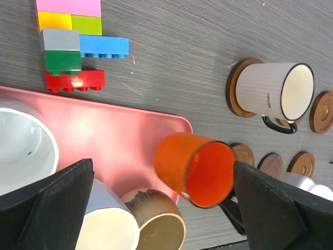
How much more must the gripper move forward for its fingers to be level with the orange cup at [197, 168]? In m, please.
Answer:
Approximately 0.111 metres.
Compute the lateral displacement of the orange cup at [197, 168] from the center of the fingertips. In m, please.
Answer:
Right by 0.051 metres.
